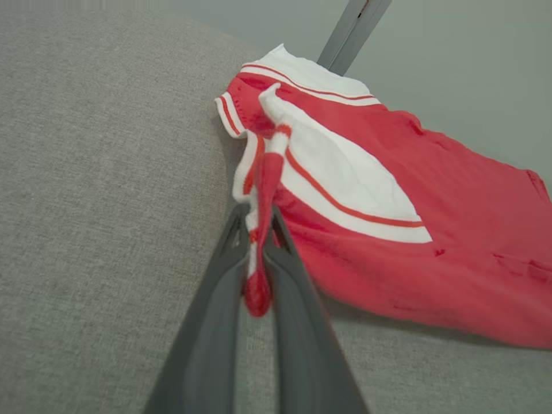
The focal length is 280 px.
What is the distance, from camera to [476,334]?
0.19 meters

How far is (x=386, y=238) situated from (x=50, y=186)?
192mm

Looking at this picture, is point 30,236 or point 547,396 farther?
point 547,396

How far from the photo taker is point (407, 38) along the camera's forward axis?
0.59m

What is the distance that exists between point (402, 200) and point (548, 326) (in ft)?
0.43

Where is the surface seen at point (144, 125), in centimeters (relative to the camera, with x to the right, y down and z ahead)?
(-8.8, -5.5, 17.7)

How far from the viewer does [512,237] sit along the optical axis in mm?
267

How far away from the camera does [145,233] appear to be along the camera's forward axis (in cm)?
13.8

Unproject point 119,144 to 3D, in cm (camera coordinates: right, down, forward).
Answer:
(-9.6, -3.9, 16.1)

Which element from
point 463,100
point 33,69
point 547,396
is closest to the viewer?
point 33,69

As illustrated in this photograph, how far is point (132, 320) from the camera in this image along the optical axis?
0.12 m

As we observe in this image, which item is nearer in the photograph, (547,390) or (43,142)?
(43,142)

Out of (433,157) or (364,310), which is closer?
(364,310)

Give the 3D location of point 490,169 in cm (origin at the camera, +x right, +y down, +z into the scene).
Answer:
(25.1, -4.4, 34.7)

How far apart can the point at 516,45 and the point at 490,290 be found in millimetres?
654

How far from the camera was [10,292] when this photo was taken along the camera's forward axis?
0.10m

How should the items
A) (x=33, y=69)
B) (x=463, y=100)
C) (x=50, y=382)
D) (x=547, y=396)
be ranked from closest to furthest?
(x=50, y=382) → (x=33, y=69) → (x=547, y=396) → (x=463, y=100)

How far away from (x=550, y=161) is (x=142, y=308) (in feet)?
3.53

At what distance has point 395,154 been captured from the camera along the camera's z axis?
0.28 metres

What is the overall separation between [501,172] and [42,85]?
18.52 inches

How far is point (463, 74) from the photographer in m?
0.64

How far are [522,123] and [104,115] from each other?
921mm

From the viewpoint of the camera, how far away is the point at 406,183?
254 millimetres
